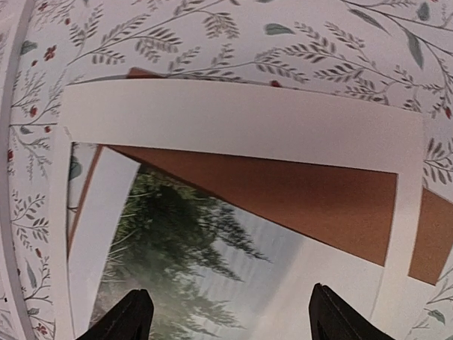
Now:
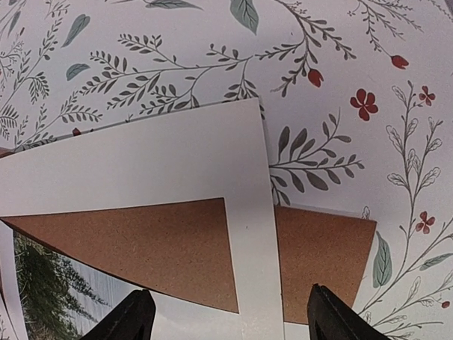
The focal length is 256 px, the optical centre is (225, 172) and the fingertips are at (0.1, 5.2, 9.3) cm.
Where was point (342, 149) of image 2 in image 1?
out of view
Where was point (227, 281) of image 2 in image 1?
[384, 238]
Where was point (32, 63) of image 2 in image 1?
[210, 0]
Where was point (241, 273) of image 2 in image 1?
[394, 233]
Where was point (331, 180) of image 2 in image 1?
[448, 179]
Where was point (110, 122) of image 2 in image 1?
[317, 88]
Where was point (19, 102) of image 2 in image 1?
[183, 29]
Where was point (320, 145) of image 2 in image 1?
[446, 155]
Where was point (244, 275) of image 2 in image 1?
[396, 234]
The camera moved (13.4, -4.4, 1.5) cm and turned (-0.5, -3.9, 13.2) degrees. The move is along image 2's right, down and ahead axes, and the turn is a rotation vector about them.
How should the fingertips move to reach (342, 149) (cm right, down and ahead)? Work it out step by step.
Match in image 1: out of view, so can't triangulate
Estimated depth ≈ 12.5 cm
Right of the camera ≈ 6.2 cm
Down from the camera ≈ -1.3 cm
From the fingertips = (right, down, depth) - fingertips = (6.2, -1.3, 12.5) - (0.1, 5.2, 9.3) = (6.1, -6.5, 3.2) cm
Between the fingers? no
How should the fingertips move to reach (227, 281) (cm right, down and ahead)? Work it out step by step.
Match in image 1: (384, 238)
Lens distortion: too large to triangulate
Estimated depth ≈ 13.6 cm
Right of the camera ≈ 0.1 cm
Down from the camera ≈ 6.1 cm
From the fingertips = (right, down, depth) - fingertips = (0.1, 6.1, 13.6) - (0.1, 5.2, 9.3) = (0.0, 0.9, 4.3) cm
Between the fingers? no
